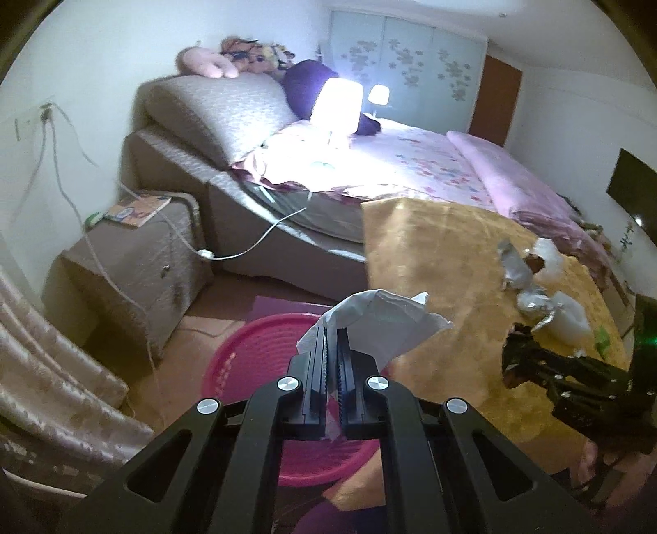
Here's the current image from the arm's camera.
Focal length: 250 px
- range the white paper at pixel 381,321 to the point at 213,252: 1.00 m
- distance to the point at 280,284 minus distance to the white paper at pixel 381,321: 0.96 m
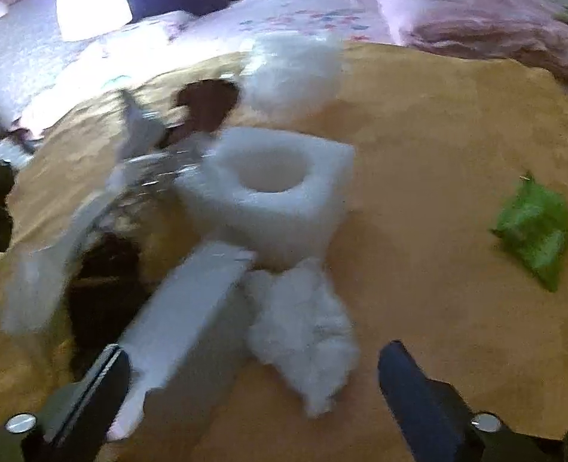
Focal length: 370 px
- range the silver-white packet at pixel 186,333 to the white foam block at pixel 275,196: 0.07 m
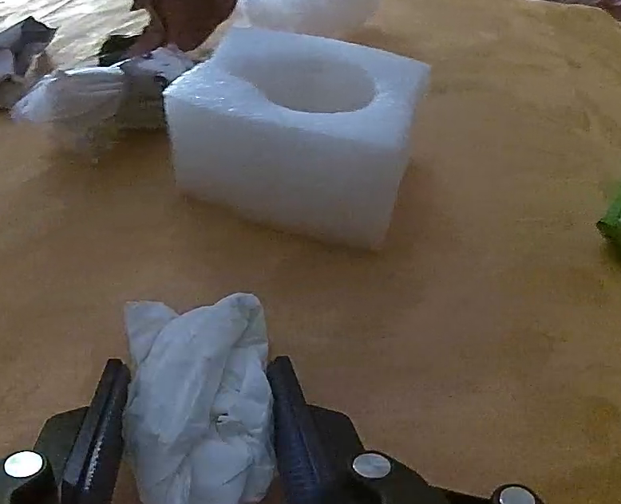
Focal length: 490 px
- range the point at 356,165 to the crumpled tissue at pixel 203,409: 0.08 m
